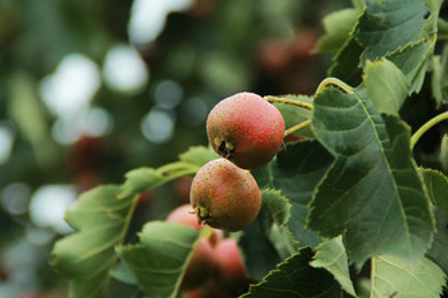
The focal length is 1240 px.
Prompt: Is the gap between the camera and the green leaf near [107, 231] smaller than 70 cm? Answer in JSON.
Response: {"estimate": true}

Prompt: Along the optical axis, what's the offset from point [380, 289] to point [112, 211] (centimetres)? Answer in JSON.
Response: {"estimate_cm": 4.9}

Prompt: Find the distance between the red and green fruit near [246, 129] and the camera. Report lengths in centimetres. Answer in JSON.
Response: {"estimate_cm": 28.5}

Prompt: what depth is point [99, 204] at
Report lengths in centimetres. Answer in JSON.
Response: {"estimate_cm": 34.0}

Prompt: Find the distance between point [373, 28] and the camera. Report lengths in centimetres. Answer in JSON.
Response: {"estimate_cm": 30.7}

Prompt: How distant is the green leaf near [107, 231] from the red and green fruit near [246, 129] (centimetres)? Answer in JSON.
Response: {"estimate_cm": 7.4}

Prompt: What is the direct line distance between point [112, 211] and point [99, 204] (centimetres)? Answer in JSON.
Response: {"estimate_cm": 0.4}

